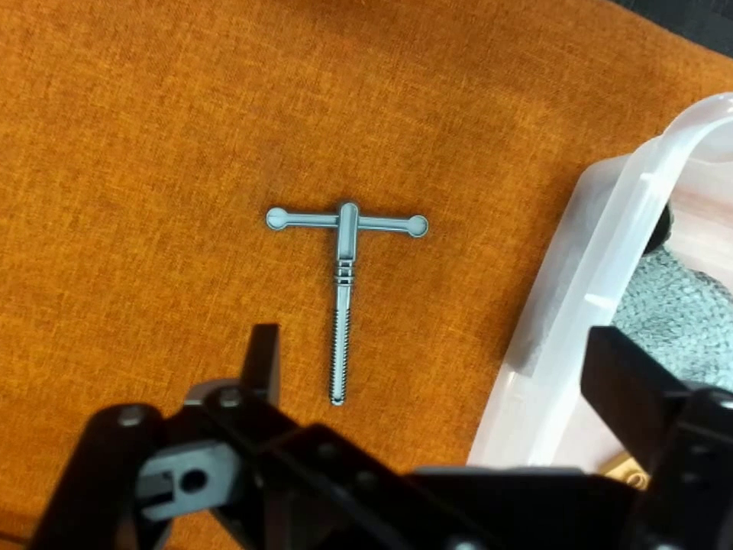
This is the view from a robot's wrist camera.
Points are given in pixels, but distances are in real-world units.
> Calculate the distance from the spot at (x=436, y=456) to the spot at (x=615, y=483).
Approx. 0.367 m
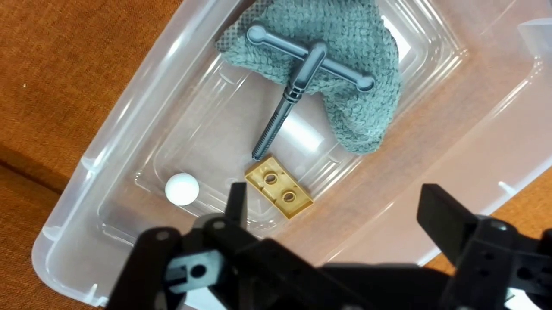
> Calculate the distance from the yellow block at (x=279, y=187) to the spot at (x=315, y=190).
Approx. 0.047 m
